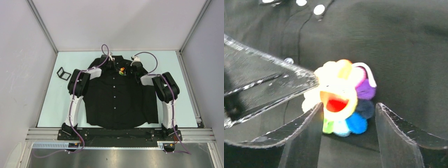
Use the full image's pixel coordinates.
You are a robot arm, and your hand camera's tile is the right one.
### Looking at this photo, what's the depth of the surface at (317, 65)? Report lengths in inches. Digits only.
7.4

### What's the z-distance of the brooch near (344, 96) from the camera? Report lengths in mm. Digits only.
153

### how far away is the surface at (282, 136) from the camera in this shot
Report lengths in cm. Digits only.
8.2

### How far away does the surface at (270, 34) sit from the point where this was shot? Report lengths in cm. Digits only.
22.9

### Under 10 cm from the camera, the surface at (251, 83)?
No

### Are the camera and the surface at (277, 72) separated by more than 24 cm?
No

